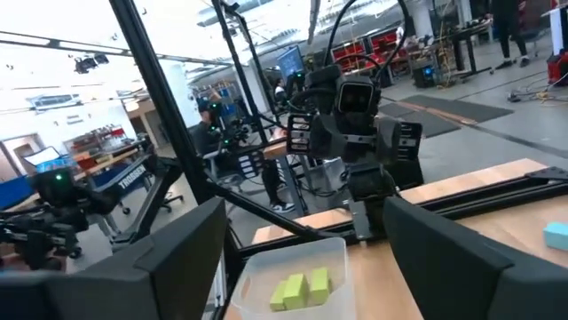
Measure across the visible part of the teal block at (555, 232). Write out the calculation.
Real size ≈ 3.9 cm
Edge pixels: (555, 222), (555, 248)
Size in the image = 248 − 222 = 26 px
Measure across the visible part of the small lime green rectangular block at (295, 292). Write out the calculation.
Real size ≈ 3.9 cm
Edge pixels: (285, 292), (307, 292)
Size in the image = 307 − 285 = 22 px
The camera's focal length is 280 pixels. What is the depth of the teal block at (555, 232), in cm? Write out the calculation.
Distance = focal length × real size ÷ size in the image = 280 × 3.9 ÷ 26 = 42.0 cm
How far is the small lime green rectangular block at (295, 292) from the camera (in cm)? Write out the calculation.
Distance = focal length × real size ÷ size in the image = 280 × 3.9 ÷ 22 = 49.6 cm
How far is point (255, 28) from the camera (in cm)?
490.8
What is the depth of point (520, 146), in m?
2.539
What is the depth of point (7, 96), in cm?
390.9
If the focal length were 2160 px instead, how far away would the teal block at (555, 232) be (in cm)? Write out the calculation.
Distance = focal length × real size ÷ size in the image = 2160 × 3.9 ÷ 26 = 324.0 cm
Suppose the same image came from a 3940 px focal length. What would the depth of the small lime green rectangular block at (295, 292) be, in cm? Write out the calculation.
Distance = focal length × real size ÷ size in the image = 3940 × 3.9 ÷ 22 = 698.5 cm
